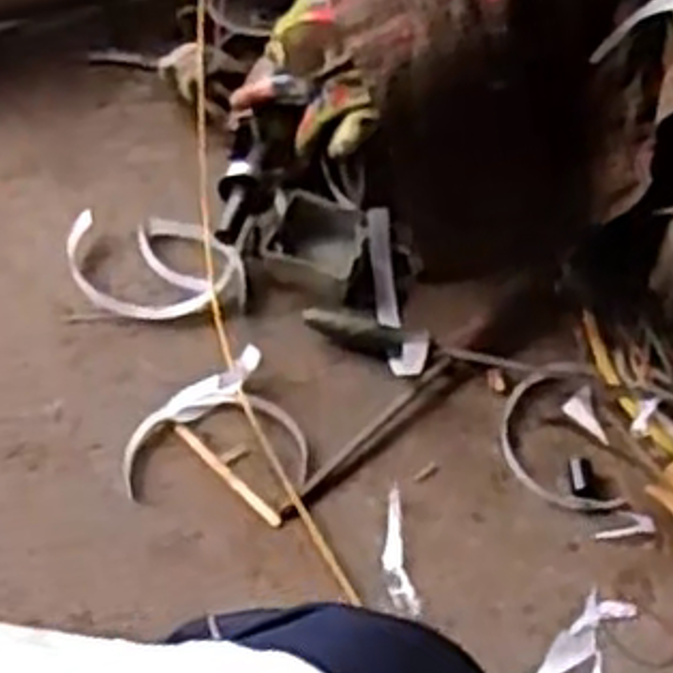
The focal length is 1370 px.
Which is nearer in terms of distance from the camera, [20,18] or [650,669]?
[650,669]

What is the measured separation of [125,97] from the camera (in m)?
1.212

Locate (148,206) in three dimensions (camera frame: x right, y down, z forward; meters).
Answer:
(-0.150, -0.104, 1.133)

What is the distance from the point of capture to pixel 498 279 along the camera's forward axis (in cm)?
108.3

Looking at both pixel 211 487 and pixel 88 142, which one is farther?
pixel 88 142

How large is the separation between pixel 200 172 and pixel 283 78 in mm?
155

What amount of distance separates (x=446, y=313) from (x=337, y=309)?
87 mm

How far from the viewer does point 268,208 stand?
110.6 cm

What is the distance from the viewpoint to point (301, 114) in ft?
3.422

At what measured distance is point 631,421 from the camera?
3.318ft

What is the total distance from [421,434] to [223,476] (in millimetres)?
147

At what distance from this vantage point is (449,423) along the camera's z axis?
40.13 inches

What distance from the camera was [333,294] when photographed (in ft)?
3.570

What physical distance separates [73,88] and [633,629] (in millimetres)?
670

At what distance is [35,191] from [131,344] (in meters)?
0.189

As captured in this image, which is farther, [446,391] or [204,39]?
[204,39]

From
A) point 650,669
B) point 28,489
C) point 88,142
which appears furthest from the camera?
point 88,142

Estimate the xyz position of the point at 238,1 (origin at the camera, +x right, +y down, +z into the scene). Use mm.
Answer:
(-84, -292, 1223)

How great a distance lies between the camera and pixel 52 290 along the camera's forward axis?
3.570ft

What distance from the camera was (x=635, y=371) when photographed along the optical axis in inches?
40.22

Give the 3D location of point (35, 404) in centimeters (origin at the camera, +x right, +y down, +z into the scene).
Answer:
(-21.8, 5.0, 103.0)

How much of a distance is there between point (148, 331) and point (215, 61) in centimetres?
26.2

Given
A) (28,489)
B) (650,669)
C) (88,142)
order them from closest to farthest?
(650,669)
(28,489)
(88,142)
